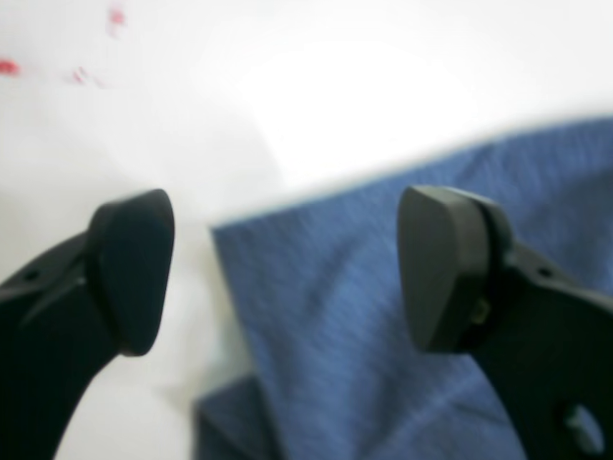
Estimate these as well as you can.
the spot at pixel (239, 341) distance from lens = 7 inches.
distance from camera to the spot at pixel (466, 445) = 7 inches.
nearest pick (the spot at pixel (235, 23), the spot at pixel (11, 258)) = The spot at pixel (11, 258).
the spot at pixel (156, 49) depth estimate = 8 inches.
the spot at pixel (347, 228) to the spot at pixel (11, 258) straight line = 7 inches.
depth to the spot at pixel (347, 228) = 8 inches.
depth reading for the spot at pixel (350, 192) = 8 inches.
